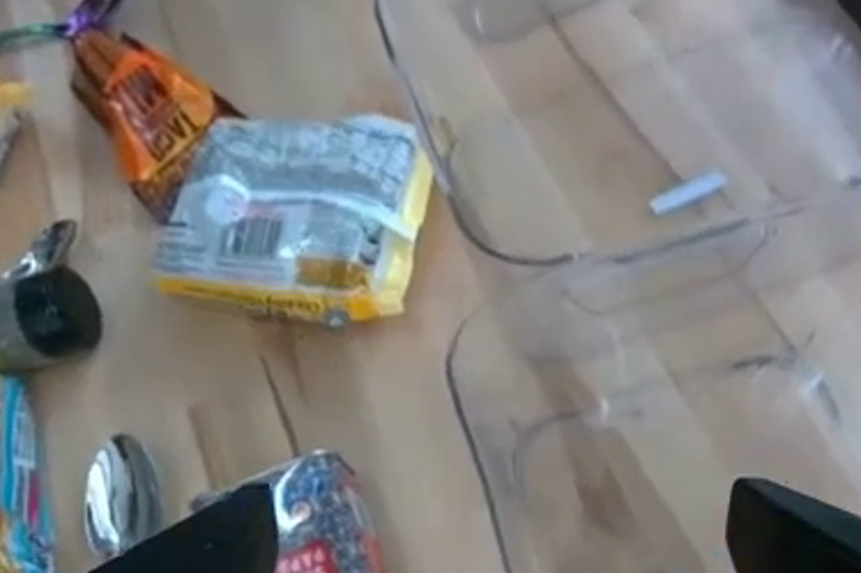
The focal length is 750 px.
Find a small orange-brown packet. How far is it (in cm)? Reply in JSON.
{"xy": [155, 104], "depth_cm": 43.6}
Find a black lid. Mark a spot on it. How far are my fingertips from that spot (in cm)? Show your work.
Where the fingertips would meet: pixel (522, 523), depth ≈ 10.9 cm
Black lid: pixel (56, 307), depth ≈ 36.9 cm
Ahead = object depth - fingertip depth = 36.9 - 10.9 = 26.0 cm
Right of the fingertips ≈ -20.5 cm
Down from the fingertips ≈ -6.2 cm
Straight-line distance = sqrt(ahead^2 + right^2 + down^2) = sqrt(26.0^2 + (-20.5)^2 + (-6.2)^2) = 33.7 cm
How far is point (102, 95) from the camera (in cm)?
43.2
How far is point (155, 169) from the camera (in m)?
0.431
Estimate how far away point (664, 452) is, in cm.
33.1
